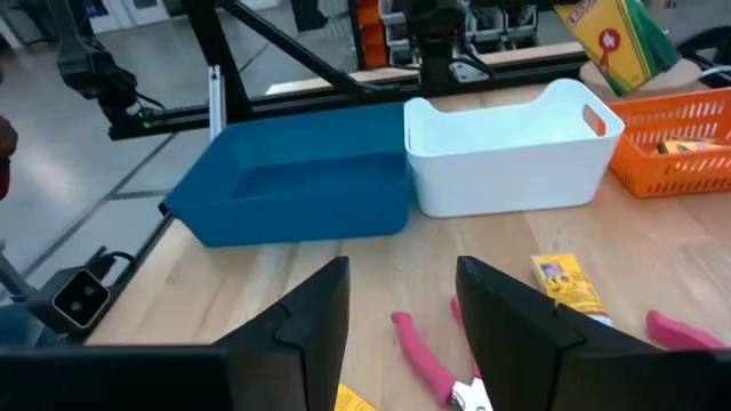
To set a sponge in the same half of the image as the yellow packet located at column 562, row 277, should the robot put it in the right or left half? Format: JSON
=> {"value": "right"}
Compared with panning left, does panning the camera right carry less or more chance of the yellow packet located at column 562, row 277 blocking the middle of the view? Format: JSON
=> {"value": "more"}
